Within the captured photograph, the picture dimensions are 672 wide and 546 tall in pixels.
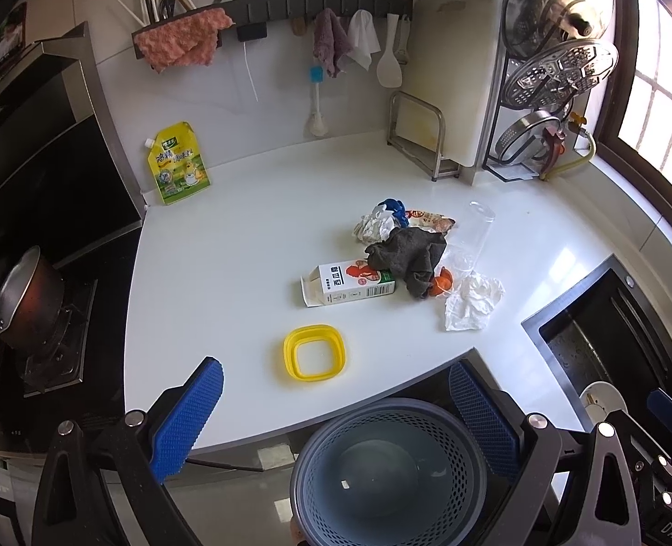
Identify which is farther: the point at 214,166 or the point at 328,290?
the point at 214,166

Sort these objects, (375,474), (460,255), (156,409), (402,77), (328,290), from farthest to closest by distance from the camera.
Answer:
(402,77) > (375,474) > (460,255) > (328,290) > (156,409)

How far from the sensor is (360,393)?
303 mm

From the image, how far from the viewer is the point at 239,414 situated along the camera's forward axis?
0.29 m

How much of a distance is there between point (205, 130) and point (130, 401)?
0.56 metres

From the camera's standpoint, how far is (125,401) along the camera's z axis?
0.927ft

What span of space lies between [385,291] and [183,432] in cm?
33.6

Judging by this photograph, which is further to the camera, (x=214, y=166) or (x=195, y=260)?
(x=214, y=166)

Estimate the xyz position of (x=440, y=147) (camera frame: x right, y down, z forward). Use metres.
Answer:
(0.221, -0.267, 0.525)

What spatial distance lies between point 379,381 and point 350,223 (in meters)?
0.28

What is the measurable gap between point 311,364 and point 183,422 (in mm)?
264

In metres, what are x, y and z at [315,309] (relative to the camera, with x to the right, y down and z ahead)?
(-0.028, 0.050, 0.383)

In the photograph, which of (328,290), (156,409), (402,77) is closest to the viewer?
(156,409)

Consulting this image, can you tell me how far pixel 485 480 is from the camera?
0.26 metres

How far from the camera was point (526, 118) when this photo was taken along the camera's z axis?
1.326 ft

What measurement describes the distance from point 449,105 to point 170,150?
0.61 meters

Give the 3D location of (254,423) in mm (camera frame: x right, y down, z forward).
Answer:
(-94, 172, 280)

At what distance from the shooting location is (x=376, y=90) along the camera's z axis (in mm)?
603

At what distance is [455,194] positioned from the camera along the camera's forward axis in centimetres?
55.9

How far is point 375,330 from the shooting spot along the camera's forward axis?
0.36m

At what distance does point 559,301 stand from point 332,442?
44.6cm

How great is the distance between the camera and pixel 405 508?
0.41 m

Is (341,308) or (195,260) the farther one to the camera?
(195,260)
